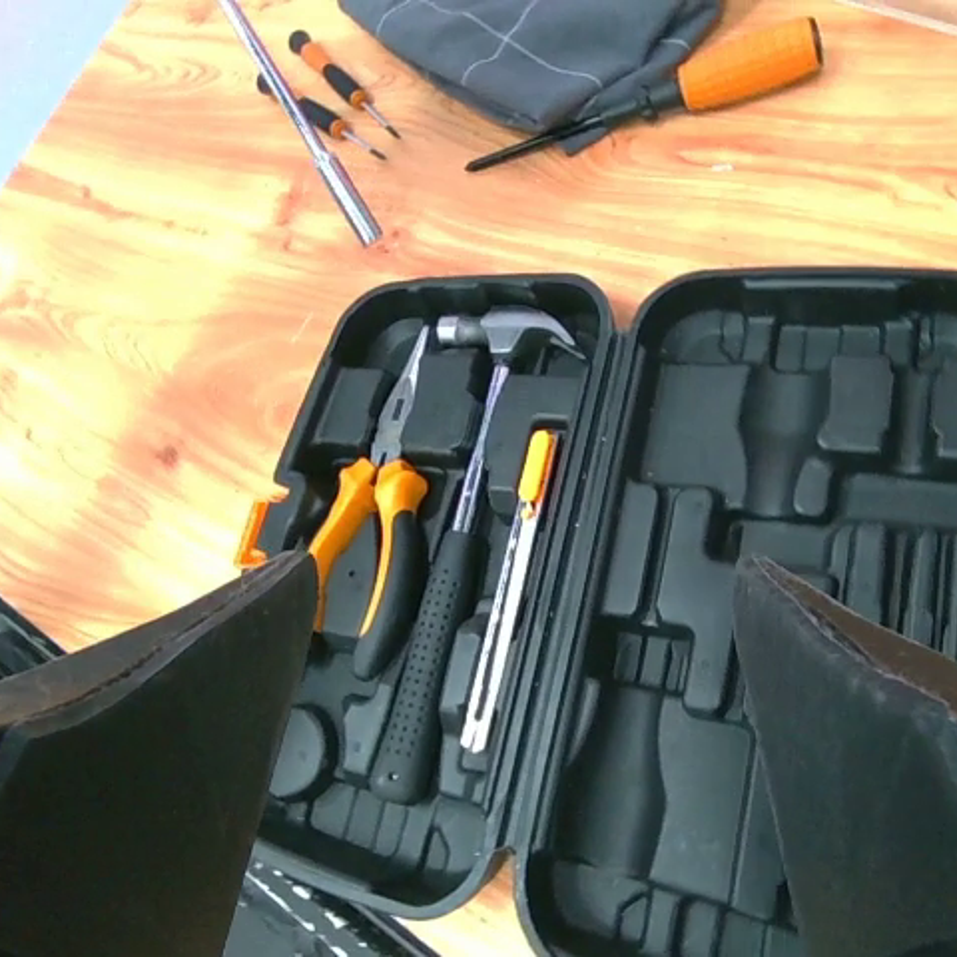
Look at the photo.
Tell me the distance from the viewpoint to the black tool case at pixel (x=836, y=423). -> The camera depth at the black tool case at pixel (x=836, y=423) is 27.5 cm.
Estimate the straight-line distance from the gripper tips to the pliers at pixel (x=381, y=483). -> Straight-line range from the fingertips to the pliers at pixel (x=381, y=483): 19.8 cm.
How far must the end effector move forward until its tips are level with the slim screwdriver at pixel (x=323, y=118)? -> Measured along the approach axis, the fingertips are short of the slim screwdriver at pixel (x=323, y=118) by 39.0 cm.
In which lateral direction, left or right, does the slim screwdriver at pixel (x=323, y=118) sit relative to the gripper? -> The slim screwdriver at pixel (x=323, y=118) is positioned to the gripper's left.
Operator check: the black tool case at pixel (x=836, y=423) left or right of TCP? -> To reach the black tool case at pixel (x=836, y=423), the hand has to go right.
